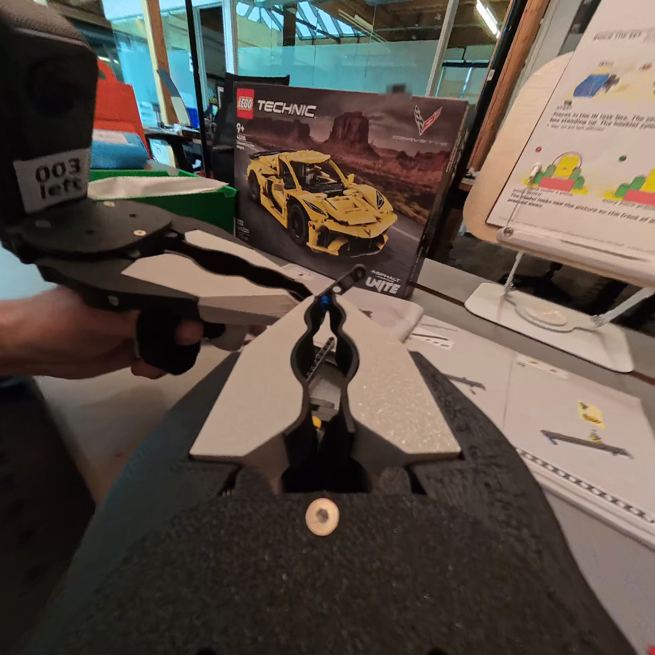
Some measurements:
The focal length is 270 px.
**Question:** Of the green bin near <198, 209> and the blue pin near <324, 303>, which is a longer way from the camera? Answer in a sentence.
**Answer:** Of the green bin near <198, 209> and the blue pin near <324, 303>, the more remote from the camera is the green bin.

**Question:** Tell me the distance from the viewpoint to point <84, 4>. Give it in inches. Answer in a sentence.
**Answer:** Seen from the camera, point <84, 4> lies at a depth of 165 in.

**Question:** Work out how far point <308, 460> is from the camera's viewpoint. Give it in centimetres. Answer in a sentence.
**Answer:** From the viewpoint of this photo, point <308, 460> is 21 cm away.

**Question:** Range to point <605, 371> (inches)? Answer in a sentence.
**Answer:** The depth of point <605, 371> is 14 in.

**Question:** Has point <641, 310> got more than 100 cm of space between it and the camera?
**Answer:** yes

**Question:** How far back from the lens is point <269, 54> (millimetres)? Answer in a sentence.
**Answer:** The depth of point <269, 54> is 4425 mm.

